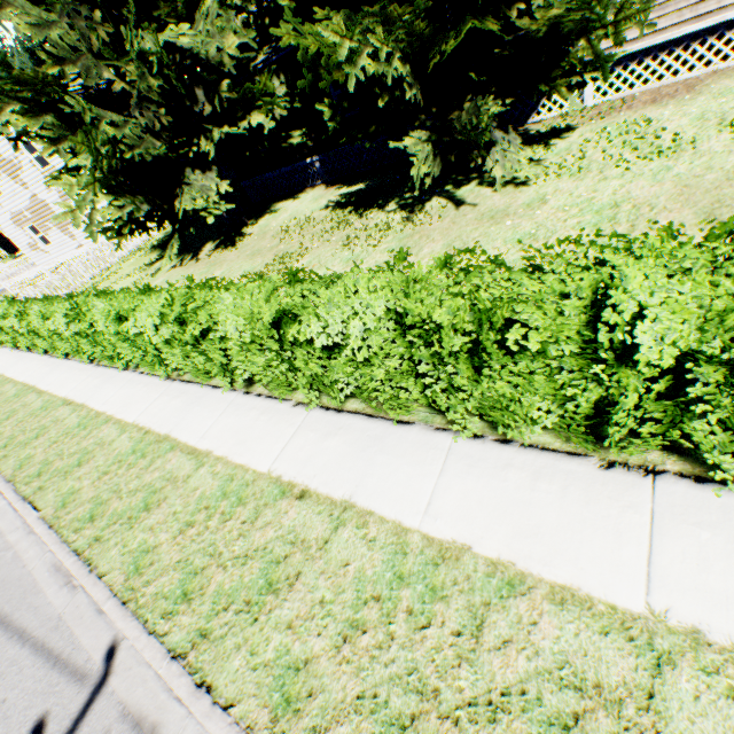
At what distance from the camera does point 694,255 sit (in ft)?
8.21

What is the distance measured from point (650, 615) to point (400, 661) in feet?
5.95

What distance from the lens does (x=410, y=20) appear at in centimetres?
623

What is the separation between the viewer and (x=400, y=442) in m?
4.37

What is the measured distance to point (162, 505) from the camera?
514cm

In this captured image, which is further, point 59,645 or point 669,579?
point 59,645

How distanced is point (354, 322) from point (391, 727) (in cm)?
319

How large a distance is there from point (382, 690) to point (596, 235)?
3876 mm

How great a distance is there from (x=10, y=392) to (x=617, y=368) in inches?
611

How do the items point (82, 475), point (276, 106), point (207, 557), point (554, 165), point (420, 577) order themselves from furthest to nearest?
point (276, 106) → point (554, 165) → point (82, 475) → point (207, 557) → point (420, 577)

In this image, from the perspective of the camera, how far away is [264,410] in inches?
230

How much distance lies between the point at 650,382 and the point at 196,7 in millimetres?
14855

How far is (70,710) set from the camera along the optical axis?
3674 mm

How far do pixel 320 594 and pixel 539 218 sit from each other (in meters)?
7.21

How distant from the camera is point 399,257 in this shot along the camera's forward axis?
4.08 m

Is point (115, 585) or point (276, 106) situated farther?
point (276, 106)

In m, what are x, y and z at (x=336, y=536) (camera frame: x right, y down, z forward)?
(-0.32, 1.75, 3.81)

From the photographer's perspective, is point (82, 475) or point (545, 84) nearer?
point (82, 475)

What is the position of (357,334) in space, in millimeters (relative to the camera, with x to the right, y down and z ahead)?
(-96, -324, 3633)

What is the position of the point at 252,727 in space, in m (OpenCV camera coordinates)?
(-0.90, 2.86, 2.91)

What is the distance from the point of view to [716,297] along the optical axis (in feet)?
7.73

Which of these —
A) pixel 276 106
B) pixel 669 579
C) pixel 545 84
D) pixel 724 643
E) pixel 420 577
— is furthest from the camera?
pixel 276 106

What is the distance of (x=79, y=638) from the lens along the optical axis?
4.24m
